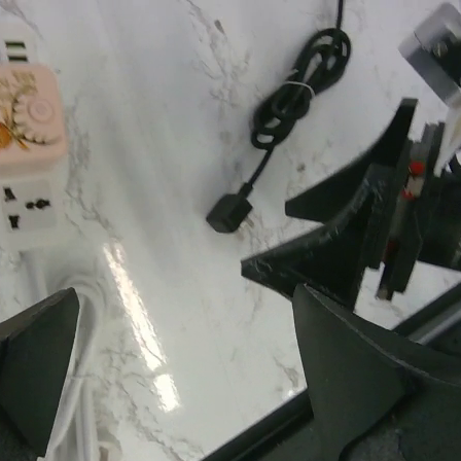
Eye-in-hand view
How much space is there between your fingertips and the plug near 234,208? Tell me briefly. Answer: Close to 21.8cm.
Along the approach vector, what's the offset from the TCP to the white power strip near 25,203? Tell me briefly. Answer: 12.6cm forward.
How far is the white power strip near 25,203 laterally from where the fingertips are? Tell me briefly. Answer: From here, 11.4cm left.
